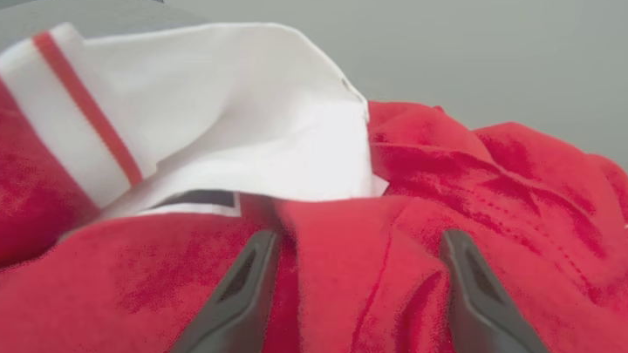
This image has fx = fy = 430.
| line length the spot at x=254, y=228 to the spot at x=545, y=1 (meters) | 0.44 |
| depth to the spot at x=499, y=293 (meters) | 0.08 |
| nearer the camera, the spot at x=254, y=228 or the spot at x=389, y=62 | spot at x=254, y=228 |
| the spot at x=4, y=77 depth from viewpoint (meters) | 0.09 |
